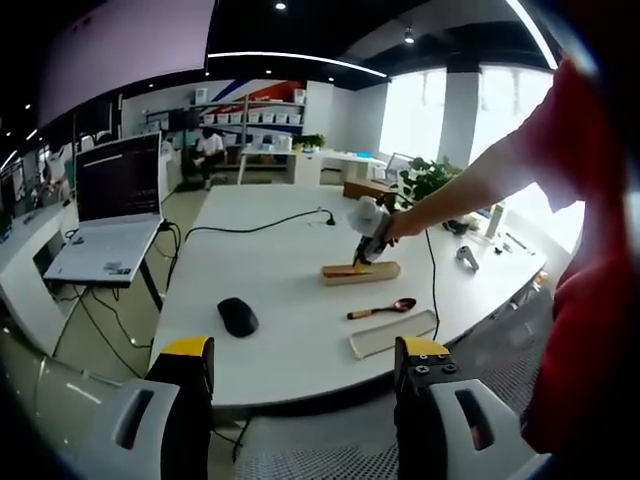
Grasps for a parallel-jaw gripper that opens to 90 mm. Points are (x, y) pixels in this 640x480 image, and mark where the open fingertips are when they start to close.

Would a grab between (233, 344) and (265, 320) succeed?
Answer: No

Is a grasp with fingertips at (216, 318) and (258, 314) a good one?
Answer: Yes

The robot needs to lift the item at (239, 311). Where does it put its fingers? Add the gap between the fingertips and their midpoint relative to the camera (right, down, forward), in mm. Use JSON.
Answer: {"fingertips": [[220, 328], [254, 309]], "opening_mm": 86, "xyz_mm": [-157, 153, 391]}

